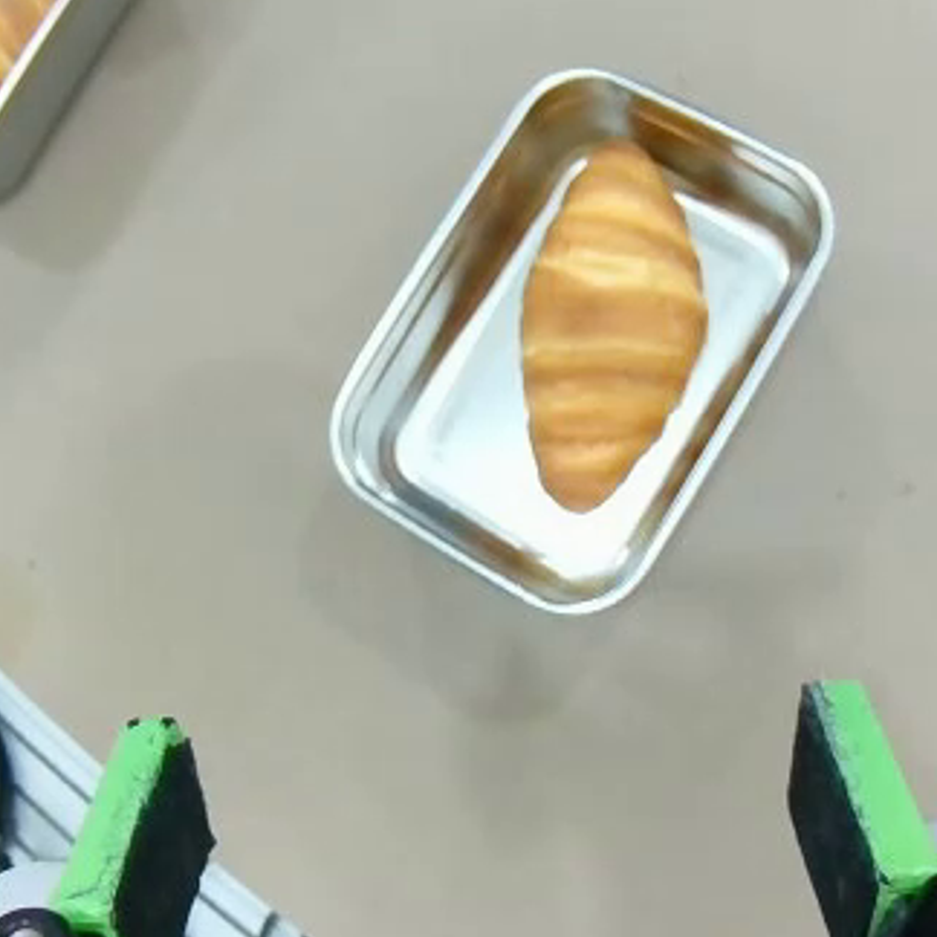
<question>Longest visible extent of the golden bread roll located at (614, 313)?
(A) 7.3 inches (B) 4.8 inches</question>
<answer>B</answer>
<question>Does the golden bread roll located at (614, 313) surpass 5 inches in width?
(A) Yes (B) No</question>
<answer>B</answer>
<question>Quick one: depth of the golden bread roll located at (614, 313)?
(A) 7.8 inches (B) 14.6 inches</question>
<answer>B</answer>
